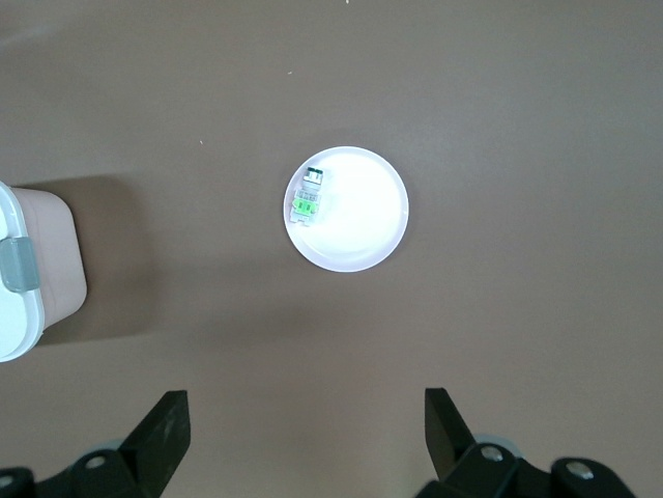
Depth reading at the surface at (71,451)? 67.8 centimetres.
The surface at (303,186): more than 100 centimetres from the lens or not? No.
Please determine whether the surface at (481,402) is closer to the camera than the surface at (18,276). No.
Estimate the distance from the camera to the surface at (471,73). 57.5 centimetres.
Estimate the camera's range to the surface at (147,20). 58.1 centimetres.
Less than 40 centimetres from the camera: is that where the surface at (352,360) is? No.
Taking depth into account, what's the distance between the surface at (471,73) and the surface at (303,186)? 29.3 centimetres.
